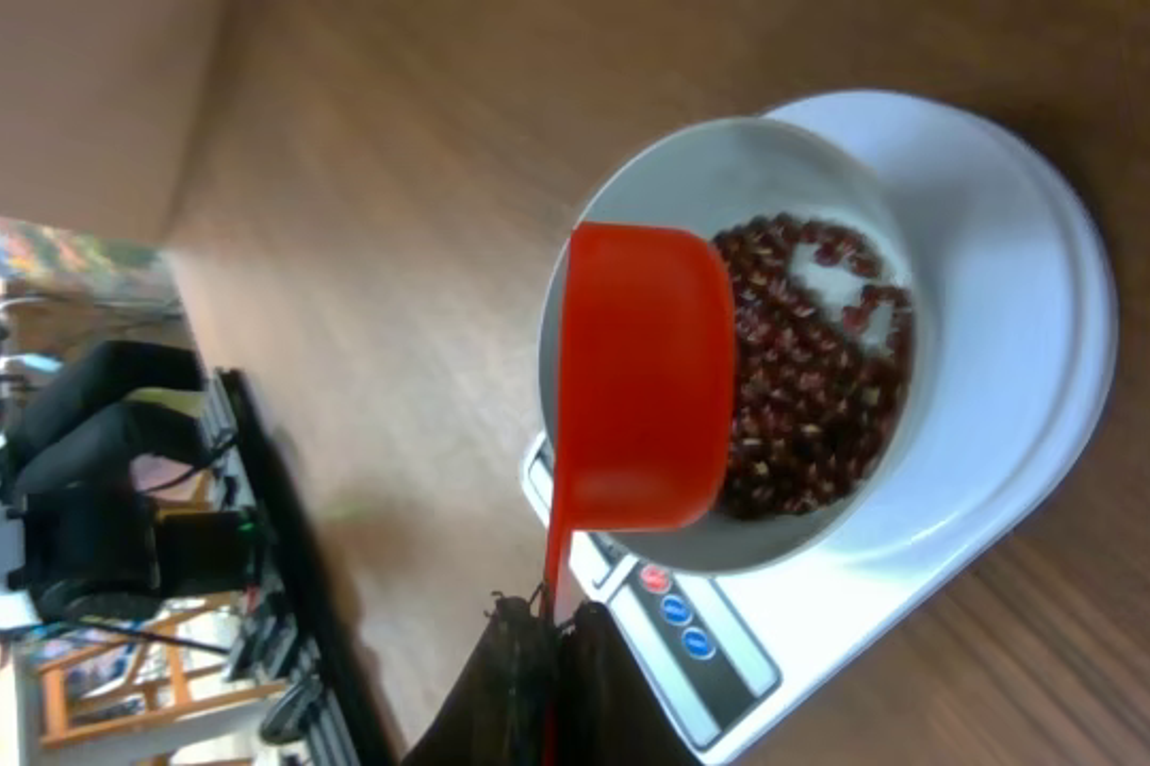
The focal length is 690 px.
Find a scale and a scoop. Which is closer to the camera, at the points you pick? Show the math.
Scale: pixel (744, 639), depth ≈ 23.7 cm
Scoop: pixel (648, 339), depth ≈ 9.9 cm
Depths: 9.9 < 23.7
Answer: scoop
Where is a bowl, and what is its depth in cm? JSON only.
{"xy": [737, 169], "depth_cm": 20.0}
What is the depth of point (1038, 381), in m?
0.168
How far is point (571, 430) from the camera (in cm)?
9.6
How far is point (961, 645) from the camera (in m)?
0.208
